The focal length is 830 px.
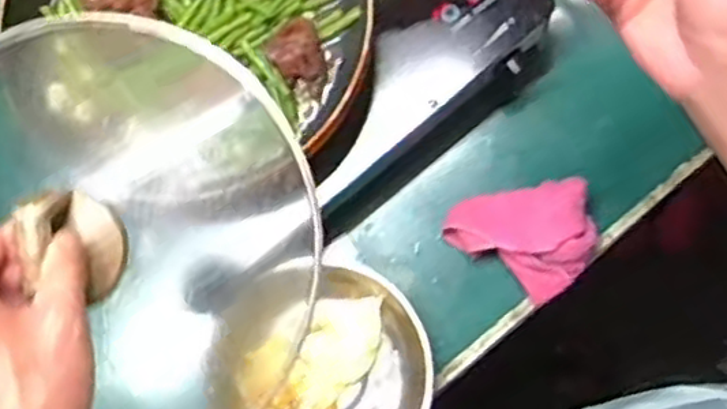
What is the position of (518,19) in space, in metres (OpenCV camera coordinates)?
(0.128, -0.152, 0.672)

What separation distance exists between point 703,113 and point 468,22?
0.27 m

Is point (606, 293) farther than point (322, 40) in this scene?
Yes

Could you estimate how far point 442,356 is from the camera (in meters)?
0.69

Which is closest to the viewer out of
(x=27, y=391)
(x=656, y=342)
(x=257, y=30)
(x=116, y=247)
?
(x=27, y=391)

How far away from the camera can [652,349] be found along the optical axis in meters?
1.52

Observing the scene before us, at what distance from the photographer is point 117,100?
67.2 centimetres

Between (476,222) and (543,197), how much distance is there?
2.30 inches

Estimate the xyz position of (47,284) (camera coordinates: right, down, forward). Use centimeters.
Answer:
(-15.7, 4.0, 42.3)

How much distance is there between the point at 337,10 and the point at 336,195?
0.495 feet

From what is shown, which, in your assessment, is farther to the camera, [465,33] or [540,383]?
[540,383]

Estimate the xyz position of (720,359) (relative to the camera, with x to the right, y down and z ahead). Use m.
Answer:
(0.656, 0.284, 1.498)

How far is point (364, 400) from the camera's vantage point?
0.68m

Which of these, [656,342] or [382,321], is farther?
[656,342]

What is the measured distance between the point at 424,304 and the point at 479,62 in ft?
0.68

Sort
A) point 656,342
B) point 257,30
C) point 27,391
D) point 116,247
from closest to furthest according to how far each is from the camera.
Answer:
point 27,391 < point 116,247 < point 257,30 < point 656,342

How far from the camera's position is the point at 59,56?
0.66m

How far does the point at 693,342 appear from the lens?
1.51 meters

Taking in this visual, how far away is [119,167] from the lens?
0.68m

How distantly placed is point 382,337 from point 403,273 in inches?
2.20

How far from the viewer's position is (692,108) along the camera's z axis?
1.465 ft

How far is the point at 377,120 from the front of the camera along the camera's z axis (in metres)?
0.69

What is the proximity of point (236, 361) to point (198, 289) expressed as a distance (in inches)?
3.00
